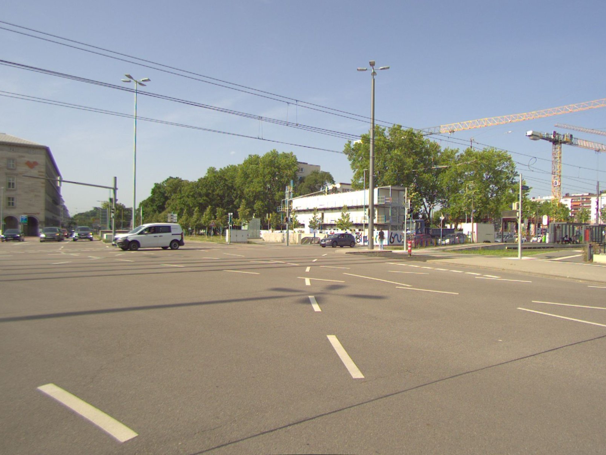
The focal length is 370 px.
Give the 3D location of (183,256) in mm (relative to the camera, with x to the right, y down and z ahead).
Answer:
(-5475, 1275, 17380)

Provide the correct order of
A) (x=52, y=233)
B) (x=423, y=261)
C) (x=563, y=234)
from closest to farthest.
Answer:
(x=423, y=261), (x=52, y=233), (x=563, y=234)

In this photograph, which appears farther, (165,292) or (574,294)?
(574,294)

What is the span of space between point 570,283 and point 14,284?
14.9 metres

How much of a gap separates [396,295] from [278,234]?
1986 inches

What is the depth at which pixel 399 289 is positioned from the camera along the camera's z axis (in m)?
8.97

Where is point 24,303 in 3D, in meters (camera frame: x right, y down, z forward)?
(-4.91, 1.29, 6.76)

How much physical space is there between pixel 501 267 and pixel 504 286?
4.62m

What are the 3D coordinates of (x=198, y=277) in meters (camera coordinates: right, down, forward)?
(-2.86, 1.31, 10.31)

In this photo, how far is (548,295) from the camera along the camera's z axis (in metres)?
8.71

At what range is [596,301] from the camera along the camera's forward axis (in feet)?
26.9

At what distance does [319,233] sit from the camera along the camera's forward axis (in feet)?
187

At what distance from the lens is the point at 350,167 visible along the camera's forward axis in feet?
254

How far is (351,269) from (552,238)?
46.0 meters

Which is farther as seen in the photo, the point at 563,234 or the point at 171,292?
the point at 563,234

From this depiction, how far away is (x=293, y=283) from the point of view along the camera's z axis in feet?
32.0

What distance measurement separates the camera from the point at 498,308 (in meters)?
7.27

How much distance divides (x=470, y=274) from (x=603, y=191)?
582 inches

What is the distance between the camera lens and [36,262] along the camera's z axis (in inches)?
547

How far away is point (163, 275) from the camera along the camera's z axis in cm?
1064

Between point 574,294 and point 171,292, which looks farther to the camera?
point 574,294

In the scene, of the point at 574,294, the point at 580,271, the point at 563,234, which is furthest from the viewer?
the point at 563,234

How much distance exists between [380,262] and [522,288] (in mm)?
6487
